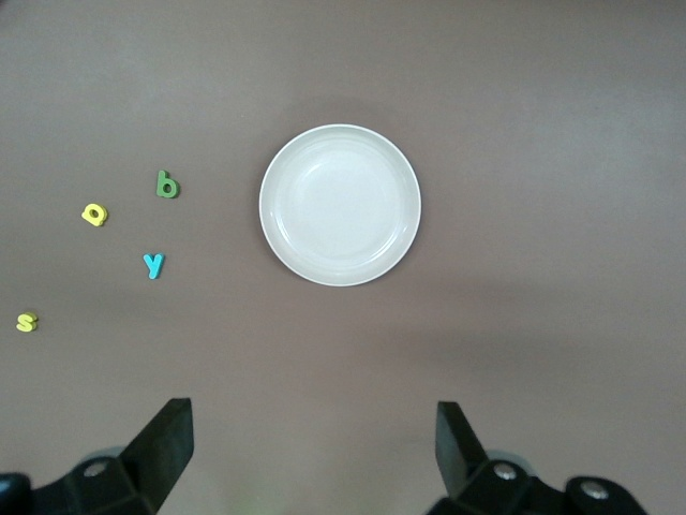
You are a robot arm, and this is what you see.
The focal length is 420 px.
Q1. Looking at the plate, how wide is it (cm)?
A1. Probably around 19.8cm.

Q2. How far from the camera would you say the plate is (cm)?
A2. It's about 52.6cm away.

